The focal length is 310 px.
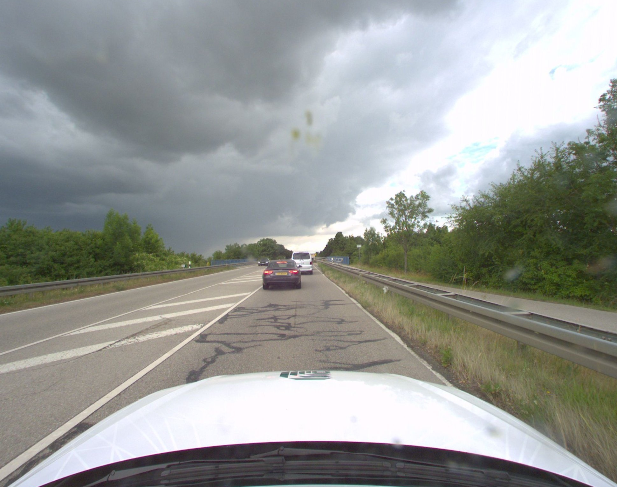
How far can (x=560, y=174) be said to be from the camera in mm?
9034

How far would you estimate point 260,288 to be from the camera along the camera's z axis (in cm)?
1519

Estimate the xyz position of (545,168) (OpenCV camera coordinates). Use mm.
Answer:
(7954, -2465, 10676)

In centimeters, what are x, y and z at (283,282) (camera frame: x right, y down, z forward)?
(-114, 176, 1376)

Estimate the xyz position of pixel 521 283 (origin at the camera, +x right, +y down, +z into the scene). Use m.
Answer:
(8.03, 1.52, 11.83)

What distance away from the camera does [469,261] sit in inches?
586

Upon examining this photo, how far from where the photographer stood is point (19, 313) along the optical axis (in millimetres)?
9034

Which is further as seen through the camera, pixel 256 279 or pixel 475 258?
pixel 256 279

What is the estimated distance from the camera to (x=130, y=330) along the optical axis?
6.59 meters

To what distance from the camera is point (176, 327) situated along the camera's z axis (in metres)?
6.73

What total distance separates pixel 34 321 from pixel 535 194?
15.2 metres

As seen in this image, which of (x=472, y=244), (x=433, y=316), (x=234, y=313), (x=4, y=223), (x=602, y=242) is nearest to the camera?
(x=433, y=316)

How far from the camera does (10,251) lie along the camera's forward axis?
59.7 feet

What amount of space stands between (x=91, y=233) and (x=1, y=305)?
13878 mm

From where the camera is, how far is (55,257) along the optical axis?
18027 millimetres

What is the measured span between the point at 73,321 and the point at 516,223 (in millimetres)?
14757

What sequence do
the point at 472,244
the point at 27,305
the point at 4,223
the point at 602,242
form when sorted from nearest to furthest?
the point at 602,242 < the point at 27,305 < the point at 472,244 < the point at 4,223

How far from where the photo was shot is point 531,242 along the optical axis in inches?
467

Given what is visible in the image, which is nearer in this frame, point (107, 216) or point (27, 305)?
point (27, 305)

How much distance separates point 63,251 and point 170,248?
1509 centimetres

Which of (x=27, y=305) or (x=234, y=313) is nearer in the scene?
(x=234, y=313)

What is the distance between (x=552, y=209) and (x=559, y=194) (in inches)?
19.9

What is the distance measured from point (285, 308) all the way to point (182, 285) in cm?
1090
